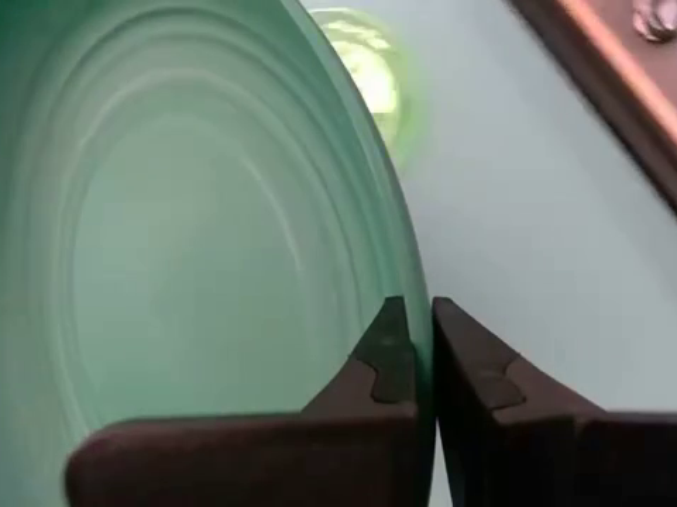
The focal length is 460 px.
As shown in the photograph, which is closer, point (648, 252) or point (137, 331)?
point (137, 331)

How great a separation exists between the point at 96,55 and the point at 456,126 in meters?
0.219

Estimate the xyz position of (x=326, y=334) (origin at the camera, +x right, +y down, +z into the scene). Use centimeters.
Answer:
(-0.3, 2.3, 12.9)

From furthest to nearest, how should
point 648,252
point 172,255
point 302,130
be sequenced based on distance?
point 648,252, point 172,255, point 302,130

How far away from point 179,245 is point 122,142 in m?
0.047

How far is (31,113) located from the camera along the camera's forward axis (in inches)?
7.46

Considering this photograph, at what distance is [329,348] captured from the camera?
12.8 cm

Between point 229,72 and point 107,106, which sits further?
point 107,106

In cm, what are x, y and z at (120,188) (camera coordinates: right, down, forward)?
(-7.8, -2.4, 17.1)

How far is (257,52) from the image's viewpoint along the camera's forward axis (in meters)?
0.131

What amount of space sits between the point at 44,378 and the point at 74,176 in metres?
0.083

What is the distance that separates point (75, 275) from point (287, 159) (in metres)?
0.110

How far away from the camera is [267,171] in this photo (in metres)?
0.137

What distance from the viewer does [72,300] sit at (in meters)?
0.188

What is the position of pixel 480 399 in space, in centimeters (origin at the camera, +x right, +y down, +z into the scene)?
(2.0, 2.1, 6.4)

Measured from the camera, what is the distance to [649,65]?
26.5 centimetres

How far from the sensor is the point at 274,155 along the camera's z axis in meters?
0.135

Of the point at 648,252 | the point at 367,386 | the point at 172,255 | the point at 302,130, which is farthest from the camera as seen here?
the point at 648,252

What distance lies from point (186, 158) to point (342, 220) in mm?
63

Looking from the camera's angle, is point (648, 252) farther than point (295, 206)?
Yes

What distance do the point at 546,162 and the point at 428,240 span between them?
0.090 metres

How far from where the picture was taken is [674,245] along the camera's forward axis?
0.818 feet

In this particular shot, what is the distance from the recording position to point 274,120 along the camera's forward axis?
133mm
